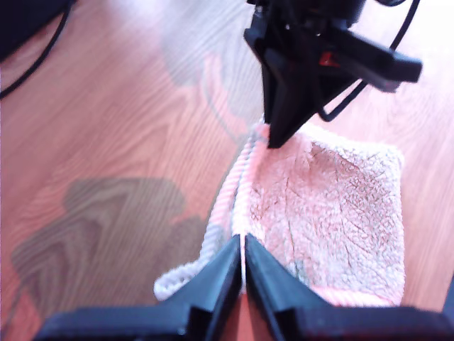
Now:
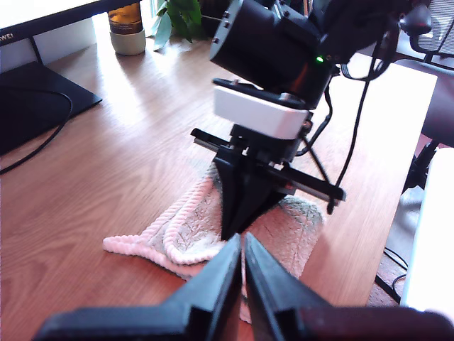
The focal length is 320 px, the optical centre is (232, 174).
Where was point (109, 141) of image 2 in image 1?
[133, 40]
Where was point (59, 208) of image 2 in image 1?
[94, 146]
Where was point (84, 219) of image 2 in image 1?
[128, 160]
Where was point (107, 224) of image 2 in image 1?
[159, 166]
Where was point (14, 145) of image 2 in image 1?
[9, 51]
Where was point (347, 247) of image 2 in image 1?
[440, 189]
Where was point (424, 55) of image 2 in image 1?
out of view
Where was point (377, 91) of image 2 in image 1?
out of view
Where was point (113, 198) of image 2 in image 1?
[158, 130]
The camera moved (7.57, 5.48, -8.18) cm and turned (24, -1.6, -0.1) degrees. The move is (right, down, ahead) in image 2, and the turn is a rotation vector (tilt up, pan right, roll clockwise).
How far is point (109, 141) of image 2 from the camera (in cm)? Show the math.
In image 1: (133, 40)
Lens distortion: small
Without the rotation = (133, 40) rotated by (-24, 1.6, 0.1) degrees = (150, 181)
Shift in x = 150 - 109 = 41 px
Pixels from centre = 150 - 232 = -82 px
Depth = (focal length * move right - pixels from centre * move ahead) / shift = (320 * 7.57 - (-82) * (-8.18)) / 41 = (2422.4 - 670.76) / 41 = 1751.64 / 41 = 42.7 cm
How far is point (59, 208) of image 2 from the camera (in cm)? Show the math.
In image 1: (94, 146)
Lens distortion: small
Without the rotation = (94, 146) rotated by (-24, 1.6, 0.1) degrees = (98, 283)
Shift in y = 283 - 208 = 75 px
Pixels from centre = 283 - 174 = 109 px
Depth = (focal length * move down - pixels from centre * move ahead) / shift = (320 * 5.48 - 109 * (-8.18)) / 75 = (1753.6 - (-891.62)) / 75 = 2645.22 / 75 = 35.3 cm
